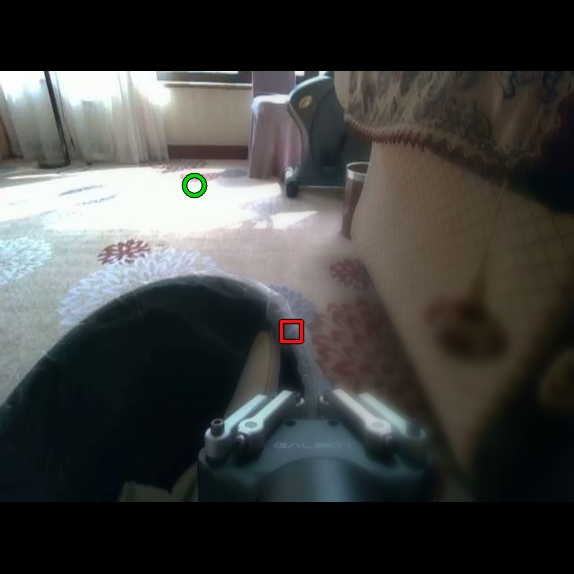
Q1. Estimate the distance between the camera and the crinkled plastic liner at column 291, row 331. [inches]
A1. 7.8 inches

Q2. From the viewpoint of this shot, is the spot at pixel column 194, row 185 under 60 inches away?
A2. no

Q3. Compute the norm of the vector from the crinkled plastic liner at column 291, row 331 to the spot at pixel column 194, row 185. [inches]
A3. 82.9 inches

